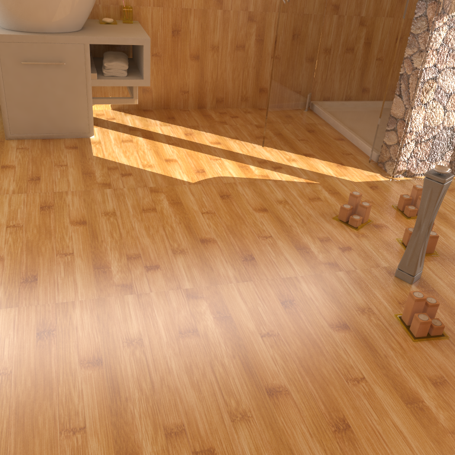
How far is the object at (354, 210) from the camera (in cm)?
245.4
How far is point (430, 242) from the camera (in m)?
2.224
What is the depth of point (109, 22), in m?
3.149
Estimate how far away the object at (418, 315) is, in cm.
182.4
